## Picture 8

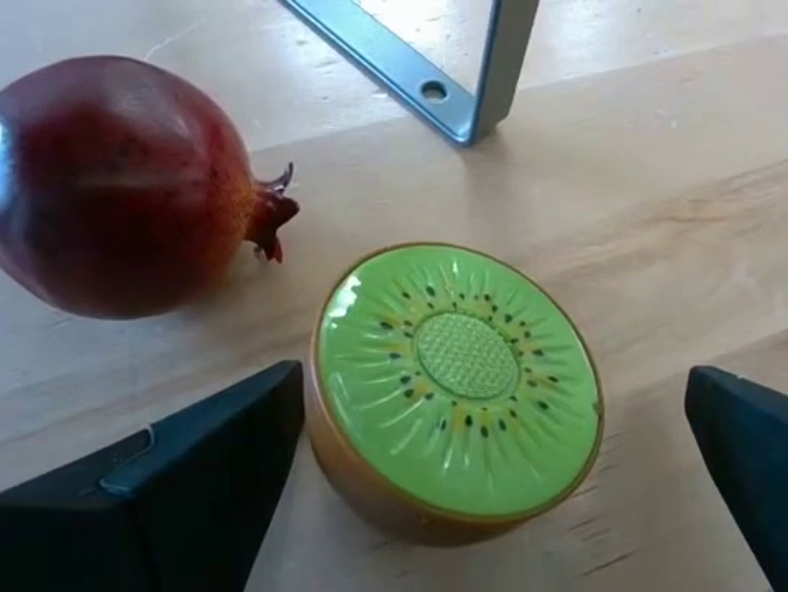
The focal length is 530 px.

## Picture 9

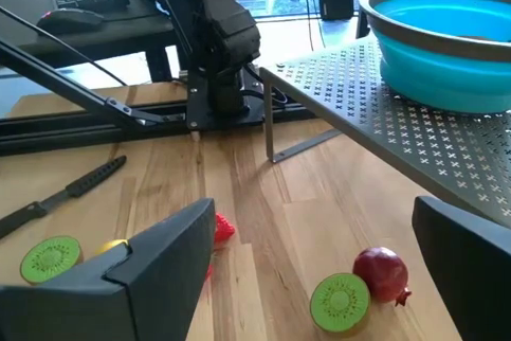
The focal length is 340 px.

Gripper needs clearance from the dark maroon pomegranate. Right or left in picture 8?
Right
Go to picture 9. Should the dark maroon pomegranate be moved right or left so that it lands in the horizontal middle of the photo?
Left
